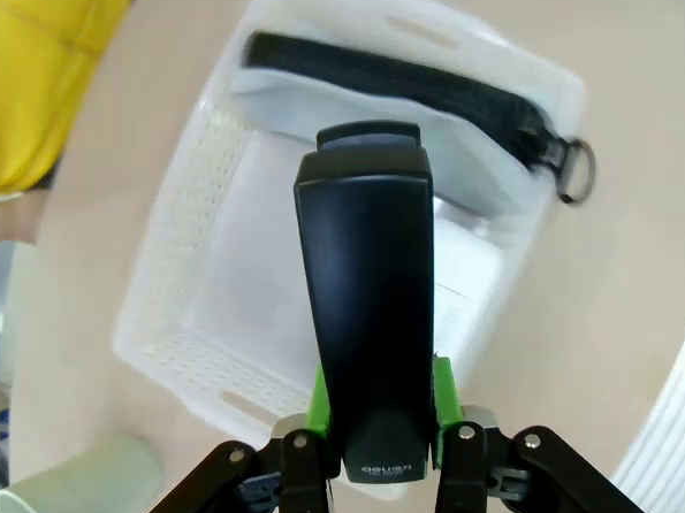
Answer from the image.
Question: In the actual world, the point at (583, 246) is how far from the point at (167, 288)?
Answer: 32.1 cm

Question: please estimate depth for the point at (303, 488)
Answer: 8.7 cm

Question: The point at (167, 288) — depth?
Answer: 29.5 cm

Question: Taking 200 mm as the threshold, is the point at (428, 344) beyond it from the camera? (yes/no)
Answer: no

